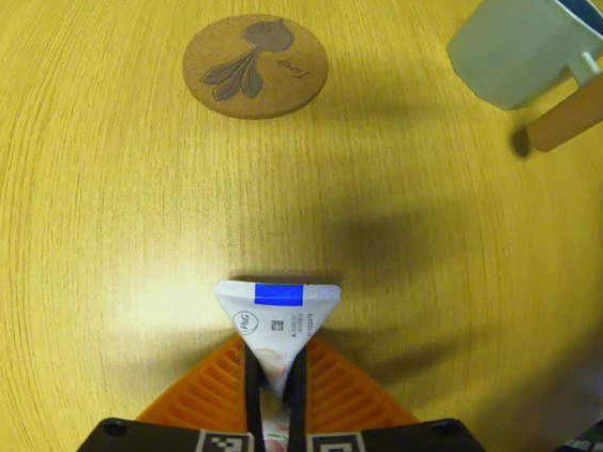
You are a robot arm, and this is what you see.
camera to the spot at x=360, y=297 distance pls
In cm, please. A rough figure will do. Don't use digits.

sixteen centimetres

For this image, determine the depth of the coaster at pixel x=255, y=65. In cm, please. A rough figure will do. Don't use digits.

seventeen centimetres

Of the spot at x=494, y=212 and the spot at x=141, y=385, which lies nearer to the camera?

the spot at x=141, y=385

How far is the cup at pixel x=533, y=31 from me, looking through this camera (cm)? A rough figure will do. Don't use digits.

twelve centimetres

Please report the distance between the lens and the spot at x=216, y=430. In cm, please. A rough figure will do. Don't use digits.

eight centimetres

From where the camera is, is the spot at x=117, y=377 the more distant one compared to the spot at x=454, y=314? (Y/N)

N

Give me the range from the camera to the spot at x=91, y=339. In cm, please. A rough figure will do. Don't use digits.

fourteen centimetres

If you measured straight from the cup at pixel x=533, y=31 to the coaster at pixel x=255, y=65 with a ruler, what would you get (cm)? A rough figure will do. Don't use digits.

sixteen centimetres

